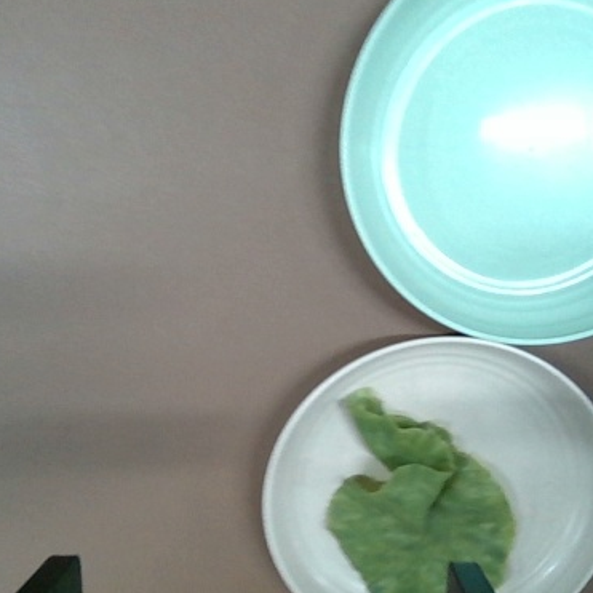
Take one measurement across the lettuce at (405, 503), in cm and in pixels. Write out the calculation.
Actual size ≈ 10.4 cm
Edges: (338, 492), (513, 522)
Size in the image = √((513 − 338)² + (522 − 492)²) = 178 px
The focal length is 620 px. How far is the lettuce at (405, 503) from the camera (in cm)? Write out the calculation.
Depth = focal length × actual size / size in the image = 620 × 10.4 / 178 = 36.2 cm
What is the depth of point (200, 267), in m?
0.342
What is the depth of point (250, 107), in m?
0.321
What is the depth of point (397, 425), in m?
0.346
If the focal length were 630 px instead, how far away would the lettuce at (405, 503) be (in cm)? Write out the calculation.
Depth = focal length × actual size / size in the image = 630 × 10.4 / 178 = 36.8 cm
